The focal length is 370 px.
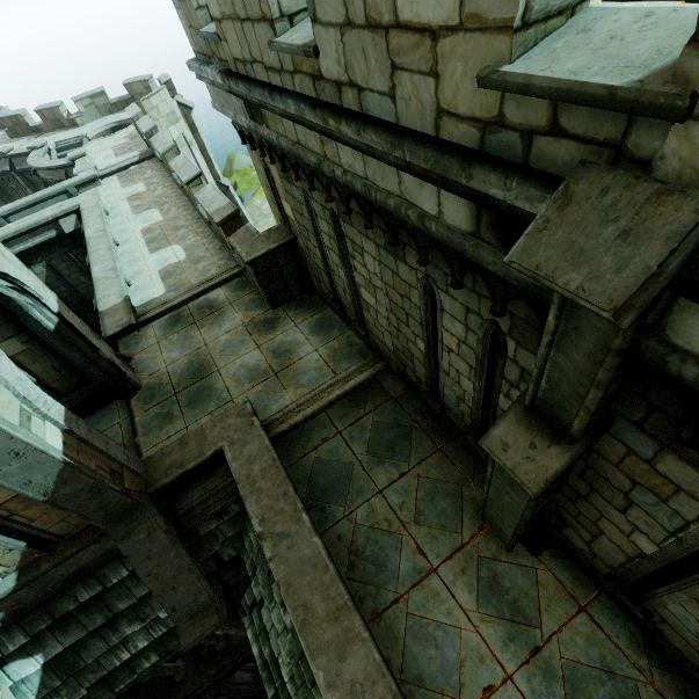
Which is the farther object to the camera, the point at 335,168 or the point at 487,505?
the point at 487,505

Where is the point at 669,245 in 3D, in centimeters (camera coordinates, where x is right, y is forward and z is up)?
(130, 150, 42)

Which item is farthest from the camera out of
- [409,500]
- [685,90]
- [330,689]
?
[409,500]

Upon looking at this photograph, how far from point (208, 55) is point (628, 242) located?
23.8ft

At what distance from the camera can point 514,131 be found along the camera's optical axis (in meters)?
2.07

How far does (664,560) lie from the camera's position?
3234mm

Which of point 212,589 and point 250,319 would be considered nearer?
point 212,589

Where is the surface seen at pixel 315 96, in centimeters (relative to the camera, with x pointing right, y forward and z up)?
(-34, 378, 255)

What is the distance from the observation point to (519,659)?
13.9ft

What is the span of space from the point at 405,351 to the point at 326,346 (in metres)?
2.38

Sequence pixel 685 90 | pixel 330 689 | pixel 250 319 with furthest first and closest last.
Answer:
1. pixel 250 319
2. pixel 330 689
3. pixel 685 90

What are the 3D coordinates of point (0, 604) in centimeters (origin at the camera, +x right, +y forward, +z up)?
(-530, 564, -388)

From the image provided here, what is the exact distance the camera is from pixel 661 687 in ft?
12.7

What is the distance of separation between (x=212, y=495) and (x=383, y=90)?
641 centimetres

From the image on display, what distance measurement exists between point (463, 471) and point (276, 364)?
4.30 m

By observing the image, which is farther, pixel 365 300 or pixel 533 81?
pixel 365 300

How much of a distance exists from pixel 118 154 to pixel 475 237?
2395cm

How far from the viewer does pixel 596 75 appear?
63.6 inches

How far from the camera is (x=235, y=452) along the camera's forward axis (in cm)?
605

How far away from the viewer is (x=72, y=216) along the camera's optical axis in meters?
16.0

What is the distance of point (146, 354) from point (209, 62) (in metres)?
6.22

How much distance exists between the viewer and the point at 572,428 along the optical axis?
284 centimetres

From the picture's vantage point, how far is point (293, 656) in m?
5.18
